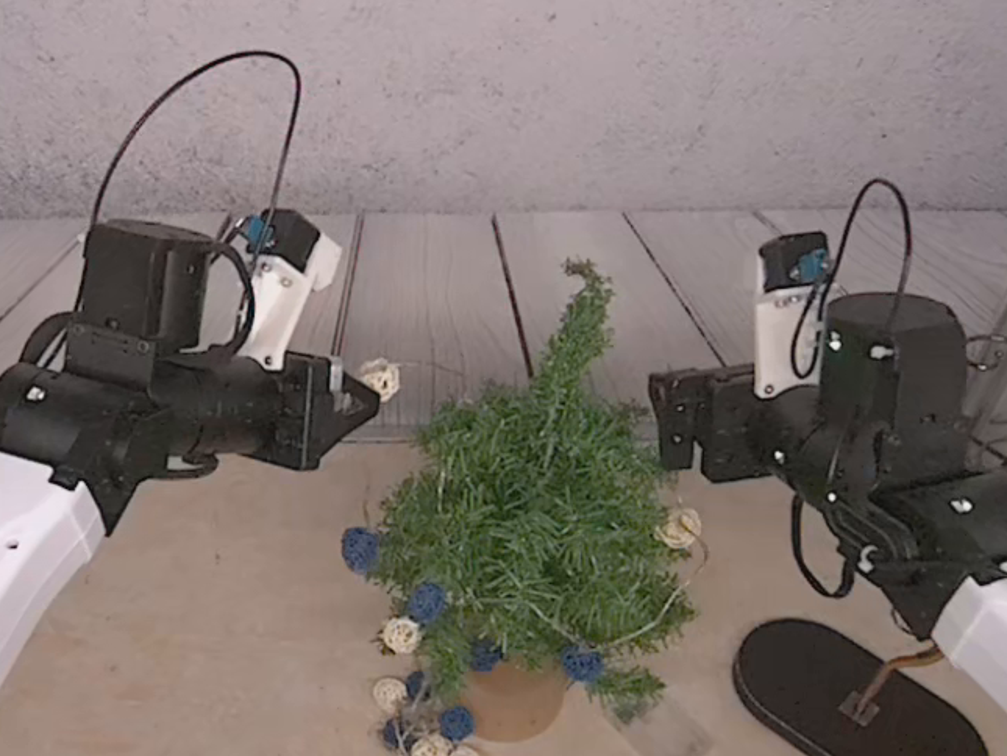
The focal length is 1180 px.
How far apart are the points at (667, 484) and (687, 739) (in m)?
0.30
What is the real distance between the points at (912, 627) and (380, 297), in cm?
68.1
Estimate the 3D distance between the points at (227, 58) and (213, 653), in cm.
59.6
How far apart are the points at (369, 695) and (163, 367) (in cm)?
45.5
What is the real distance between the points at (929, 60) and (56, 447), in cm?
82.2
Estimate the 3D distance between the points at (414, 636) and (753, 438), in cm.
30.1
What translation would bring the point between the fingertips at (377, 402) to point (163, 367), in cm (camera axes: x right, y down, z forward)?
-12.1, -0.6, -12.3
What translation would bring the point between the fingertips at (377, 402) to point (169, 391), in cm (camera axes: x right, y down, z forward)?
-11.6, 0.7, -13.0
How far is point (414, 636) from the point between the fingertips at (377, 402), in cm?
20.8
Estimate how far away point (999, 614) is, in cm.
52.3
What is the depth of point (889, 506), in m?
0.57
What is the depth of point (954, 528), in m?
0.55
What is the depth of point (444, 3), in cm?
93.7
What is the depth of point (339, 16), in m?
0.94
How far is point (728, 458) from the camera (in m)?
0.72
